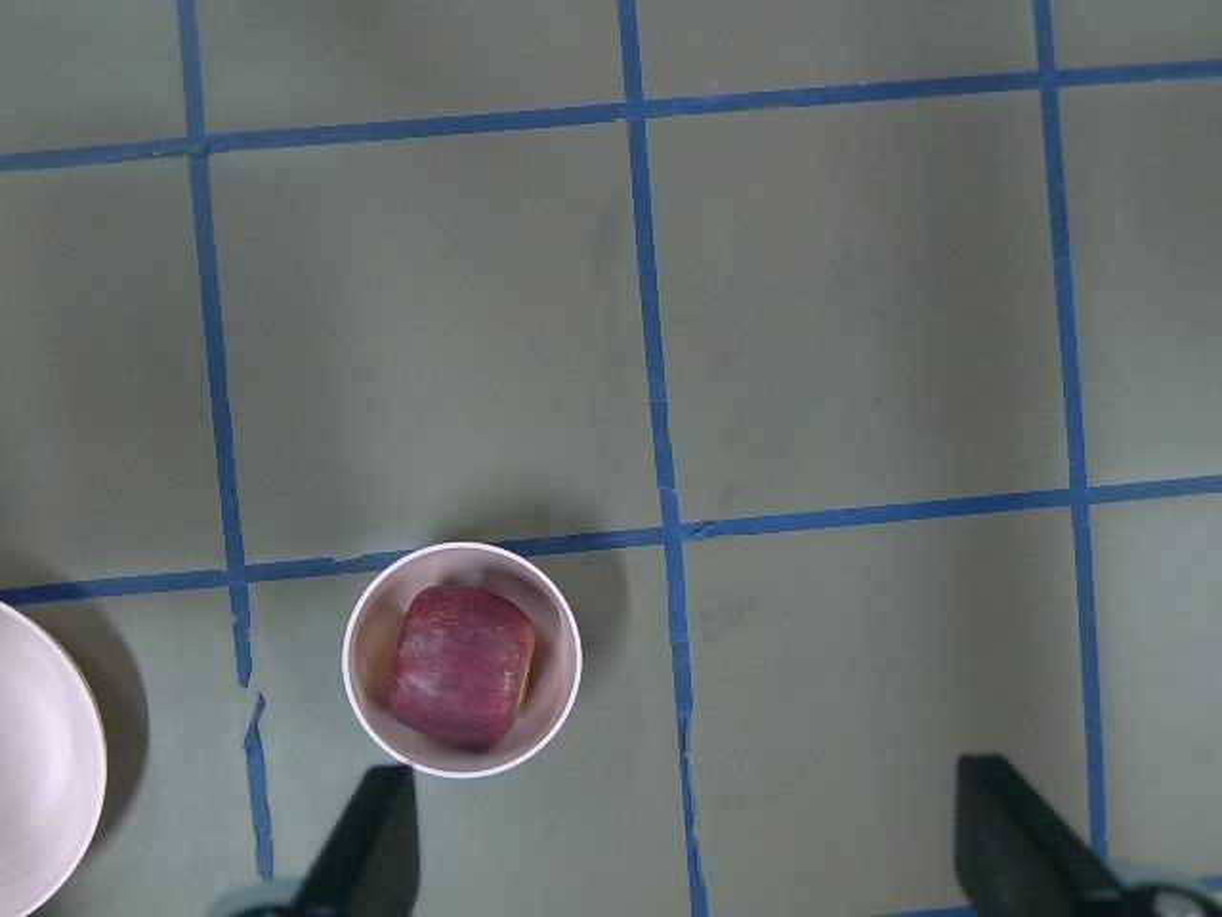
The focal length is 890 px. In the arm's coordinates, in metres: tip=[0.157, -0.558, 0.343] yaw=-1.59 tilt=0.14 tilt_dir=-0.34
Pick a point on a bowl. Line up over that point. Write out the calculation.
Bowl: at (489, 568)
Going straight down, the gripper lands at: (616, 581)
Error right in the picture ≈ -0.068 m
Error up in the picture ≈ 0.013 m
Picture right, in the arm's axes = (cos(yaw), sin(yaw)) = (cos(-1.59), sin(-1.59)) = (-0.019, -1.000)
Picture up, in the arm's axes = (-sin(yaw), cos(yaw)) = (1.000, -0.019)
Move = error right * picture right + error up * picture up = -0.068 * (-0.019, -1.000) + 0.013 * (1.000, -0.019) = (0.014, 0.068) m
Target = tip + move = (0.157, -0.558) + (0.014, 0.068) = (0.171, -0.490) m
Length of the move = sqrt(0.014^2 + 0.068^2) = 0.069 m
Lined up before moving (within 0.02 m)? 0.069 >= 0.02, so no
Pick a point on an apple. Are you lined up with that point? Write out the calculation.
Apple: at (464, 654)
Going straight down, the gripper lands at: (616, 581)
Error right in the picture ≈ -0.078 m
Error up in the picture ≈ -0.029 m
Picture right, in the arm's axes = (cos(yaw), sin(yaw)) = (cos(-1.59), sin(-1.59)) = (-0.019, -1.000)
Picture up, in the arm's axes = (-sin(yaw), cos(yaw)) = (1.000, -0.019)
Move = error right * picture right + error up * picture up = -0.078 * (-0.019, -1.000) + (-0.029) * (1.000, -0.019) = (-0.028, 0.079) m
Target = tip + move = (0.157, -0.558) + (-0.028, 0.079) = (0.129, -0.479) m
Length of the move = sqrt((-0.028)^2 + 0.079^2) = 0.084 m
Lined up (within 0.02 m)? 0.084 >= 0.02, so no
